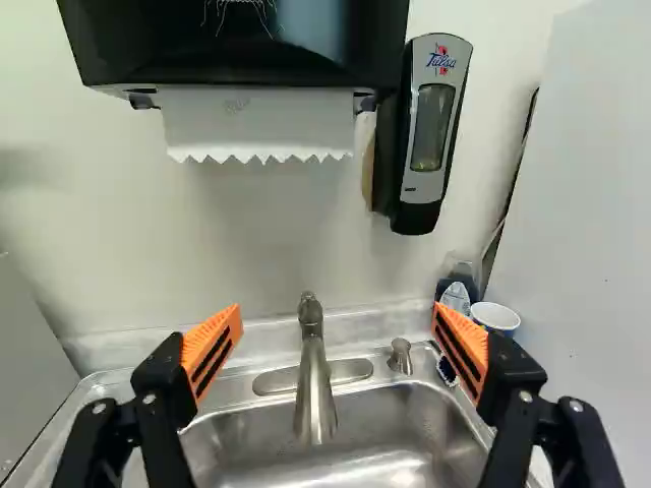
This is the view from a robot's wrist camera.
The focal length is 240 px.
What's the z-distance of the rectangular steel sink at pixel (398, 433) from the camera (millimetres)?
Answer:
547mm.
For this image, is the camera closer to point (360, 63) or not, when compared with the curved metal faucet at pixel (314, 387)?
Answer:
Yes.
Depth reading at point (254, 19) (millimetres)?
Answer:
197mm.
